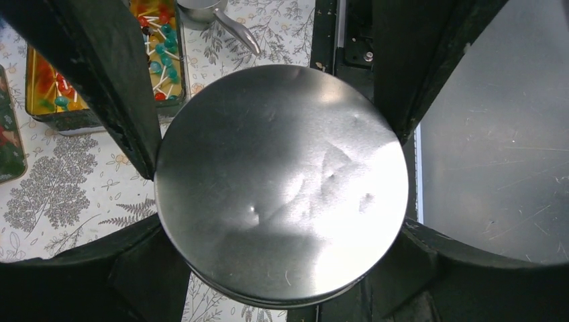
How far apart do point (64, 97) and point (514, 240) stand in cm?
62.0

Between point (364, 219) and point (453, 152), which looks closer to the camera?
point (364, 219)

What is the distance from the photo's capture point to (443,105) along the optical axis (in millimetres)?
432

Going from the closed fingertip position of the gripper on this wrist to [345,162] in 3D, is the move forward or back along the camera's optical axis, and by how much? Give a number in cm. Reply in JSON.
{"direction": "back", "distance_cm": 5.6}

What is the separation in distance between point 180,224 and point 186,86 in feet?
1.147

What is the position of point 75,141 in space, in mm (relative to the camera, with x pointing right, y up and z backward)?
(-268, 29, -363)

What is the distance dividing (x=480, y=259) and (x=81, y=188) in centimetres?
40.7

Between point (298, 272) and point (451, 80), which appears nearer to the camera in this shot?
point (298, 272)

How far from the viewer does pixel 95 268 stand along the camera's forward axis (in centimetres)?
6.4

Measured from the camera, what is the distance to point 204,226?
8.4 centimetres

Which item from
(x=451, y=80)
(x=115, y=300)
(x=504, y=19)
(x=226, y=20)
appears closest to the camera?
(x=115, y=300)

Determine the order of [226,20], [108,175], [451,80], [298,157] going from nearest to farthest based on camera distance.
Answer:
[298,157], [108,175], [226,20], [451,80]

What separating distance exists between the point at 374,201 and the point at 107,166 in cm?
36.9

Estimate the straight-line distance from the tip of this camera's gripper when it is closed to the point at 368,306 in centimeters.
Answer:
26.3

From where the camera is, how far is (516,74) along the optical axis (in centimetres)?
46.4

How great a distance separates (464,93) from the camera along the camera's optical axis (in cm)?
44.2

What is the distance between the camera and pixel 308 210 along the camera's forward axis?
8.6cm

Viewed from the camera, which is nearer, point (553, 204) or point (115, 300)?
point (115, 300)

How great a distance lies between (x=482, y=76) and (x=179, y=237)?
0.531 meters

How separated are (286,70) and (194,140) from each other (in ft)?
0.140

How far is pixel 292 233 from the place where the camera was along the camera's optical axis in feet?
0.274

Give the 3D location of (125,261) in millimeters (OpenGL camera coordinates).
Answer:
(-43, -26, -76)

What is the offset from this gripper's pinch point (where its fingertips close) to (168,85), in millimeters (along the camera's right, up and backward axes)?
(-157, 125, -241)

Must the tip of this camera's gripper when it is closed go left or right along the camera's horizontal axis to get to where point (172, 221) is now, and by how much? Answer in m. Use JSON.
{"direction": "left", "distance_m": 0.031}

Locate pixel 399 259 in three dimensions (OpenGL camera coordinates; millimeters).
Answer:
(39, -32, -98)

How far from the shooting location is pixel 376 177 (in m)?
0.091

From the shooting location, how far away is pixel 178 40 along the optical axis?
0.372 metres
